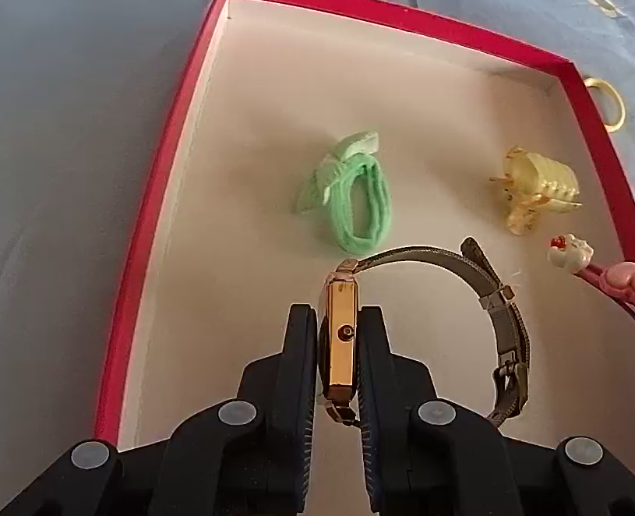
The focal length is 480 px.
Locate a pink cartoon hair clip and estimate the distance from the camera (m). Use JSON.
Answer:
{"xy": [594, 274], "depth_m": 0.144}

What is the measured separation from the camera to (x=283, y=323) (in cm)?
16.7

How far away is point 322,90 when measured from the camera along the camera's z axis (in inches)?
8.70

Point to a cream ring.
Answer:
[607,101]

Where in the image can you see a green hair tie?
(352,201)

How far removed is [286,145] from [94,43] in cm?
12.7

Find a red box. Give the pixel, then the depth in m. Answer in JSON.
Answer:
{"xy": [159, 170], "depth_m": 0.155}

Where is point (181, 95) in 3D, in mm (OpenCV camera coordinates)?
(-52, -60, 169)

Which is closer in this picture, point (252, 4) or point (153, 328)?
point (153, 328)

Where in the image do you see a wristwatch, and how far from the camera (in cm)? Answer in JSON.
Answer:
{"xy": [338, 349], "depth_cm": 11.1}

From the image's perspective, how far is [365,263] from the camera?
5.18 inches

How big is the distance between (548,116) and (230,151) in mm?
185

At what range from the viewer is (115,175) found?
0.597 ft

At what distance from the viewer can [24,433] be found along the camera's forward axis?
132 mm

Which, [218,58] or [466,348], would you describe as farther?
[218,58]

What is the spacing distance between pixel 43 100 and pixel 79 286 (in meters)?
0.105

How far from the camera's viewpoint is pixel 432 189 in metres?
0.208

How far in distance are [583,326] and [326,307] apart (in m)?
0.138

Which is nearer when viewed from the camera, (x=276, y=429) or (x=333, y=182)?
(x=276, y=429)

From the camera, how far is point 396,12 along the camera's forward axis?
229mm

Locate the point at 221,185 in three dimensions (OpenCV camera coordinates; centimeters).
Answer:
(-3.8, -2.8, 18.7)

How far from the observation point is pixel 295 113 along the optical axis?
21.2cm
